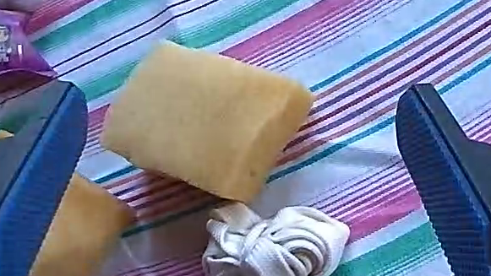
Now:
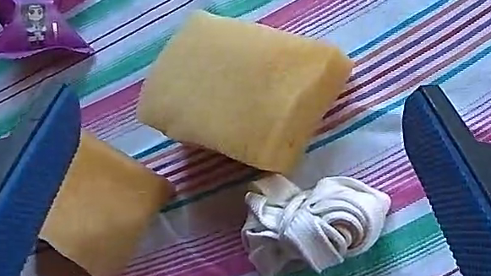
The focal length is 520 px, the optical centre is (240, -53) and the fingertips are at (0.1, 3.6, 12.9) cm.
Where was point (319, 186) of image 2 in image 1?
[280, 216]
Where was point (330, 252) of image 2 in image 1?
out of view
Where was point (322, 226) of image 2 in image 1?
[283, 253]
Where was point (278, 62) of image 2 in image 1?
[242, 94]
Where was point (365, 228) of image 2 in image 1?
[325, 256]
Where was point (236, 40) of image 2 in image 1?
[201, 69]
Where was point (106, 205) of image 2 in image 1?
[68, 227]
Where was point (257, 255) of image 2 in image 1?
out of view
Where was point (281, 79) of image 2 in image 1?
[245, 110]
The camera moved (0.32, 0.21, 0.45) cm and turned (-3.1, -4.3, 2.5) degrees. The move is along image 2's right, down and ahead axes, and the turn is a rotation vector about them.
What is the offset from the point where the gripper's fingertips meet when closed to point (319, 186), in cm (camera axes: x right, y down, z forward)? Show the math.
Same point in image 1: (280, 216)
Lens distortion: too large to triangulate
Estimated depth ≈ 17.3 cm
Right of the camera ≈ 2.9 cm
Down from the camera ≈ 8.7 cm
Offset = (right, down, depth) - fingertips = (2.9, 8.7, 17.3) - (0.1, 3.6, 12.9) = (2.8, 5.1, 4.4) cm
Would the fingertips close on that exact spot? no
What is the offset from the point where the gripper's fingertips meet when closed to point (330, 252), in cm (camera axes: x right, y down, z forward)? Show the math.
Same point in image 1: out of view, so can't triangulate
Estimated depth ≈ 15.0 cm
Right of the camera ≈ 3.0 cm
Down from the camera ≈ 10.2 cm
Offset = (right, down, depth) - fingertips = (3.0, 10.2, 15.0) - (0.1, 3.6, 12.9) = (2.9, 6.6, 2.1) cm
Would the fingertips close on that exact spot? no
